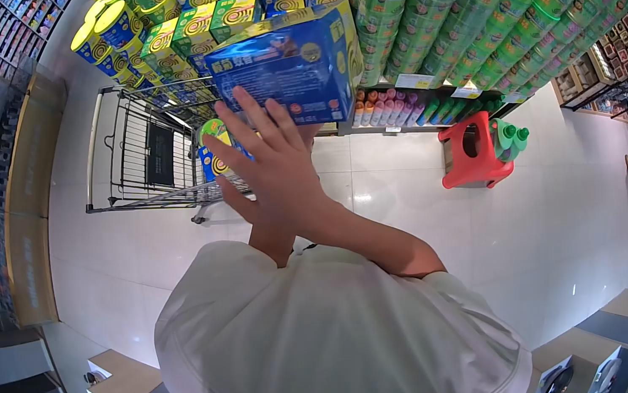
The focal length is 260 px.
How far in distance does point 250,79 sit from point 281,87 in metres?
0.035

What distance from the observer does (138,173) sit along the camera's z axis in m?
0.838

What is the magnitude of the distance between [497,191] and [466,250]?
457mm

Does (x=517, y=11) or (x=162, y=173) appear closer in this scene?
(x=517, y=11)

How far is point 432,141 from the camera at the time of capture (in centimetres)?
156.5

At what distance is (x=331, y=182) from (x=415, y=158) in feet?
1.837

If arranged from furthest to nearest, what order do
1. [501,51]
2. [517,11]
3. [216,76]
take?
1. [501,51]
2. [517,11]
3. [216,76]

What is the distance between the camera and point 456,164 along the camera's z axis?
1290 millimetres

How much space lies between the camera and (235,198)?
27.1cm

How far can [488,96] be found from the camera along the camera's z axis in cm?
113.3

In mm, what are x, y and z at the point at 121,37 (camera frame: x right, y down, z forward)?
(-635, -488, 542)

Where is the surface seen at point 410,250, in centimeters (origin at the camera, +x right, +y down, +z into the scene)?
(14.3, 8.2, 36.3)

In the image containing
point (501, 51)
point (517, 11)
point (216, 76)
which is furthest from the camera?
point (501, 51)

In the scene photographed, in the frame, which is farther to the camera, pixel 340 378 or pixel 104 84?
pixel 104 84

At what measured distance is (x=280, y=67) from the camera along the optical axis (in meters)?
0.215

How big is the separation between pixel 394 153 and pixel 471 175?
50.8 centimetres

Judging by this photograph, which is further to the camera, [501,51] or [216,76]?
[501,51]

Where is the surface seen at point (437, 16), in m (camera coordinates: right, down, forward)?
(0.333, -0.488, 0.523)

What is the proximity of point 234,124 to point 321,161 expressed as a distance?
4.182ft

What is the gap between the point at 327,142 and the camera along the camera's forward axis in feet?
5.104

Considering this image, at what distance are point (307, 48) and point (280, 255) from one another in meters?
0.313

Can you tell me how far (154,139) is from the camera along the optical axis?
918 millimetres

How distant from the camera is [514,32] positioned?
1.803 ft
